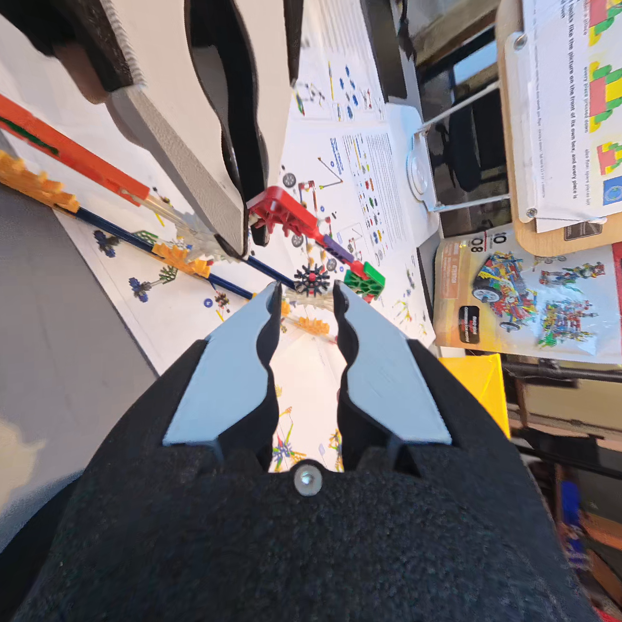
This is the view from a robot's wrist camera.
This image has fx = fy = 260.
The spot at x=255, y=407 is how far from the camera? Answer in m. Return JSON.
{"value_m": 0.069}
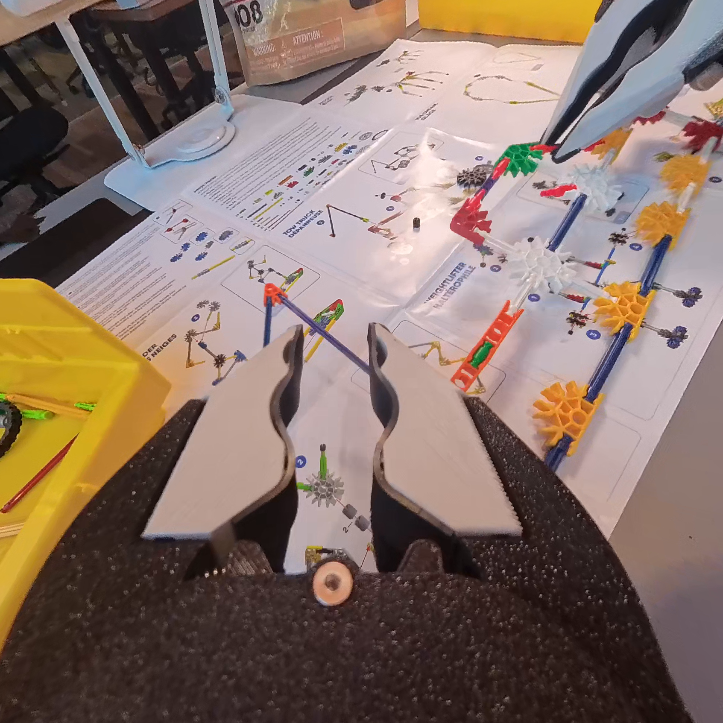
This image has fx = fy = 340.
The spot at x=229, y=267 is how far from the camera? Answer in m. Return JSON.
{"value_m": 0.281}
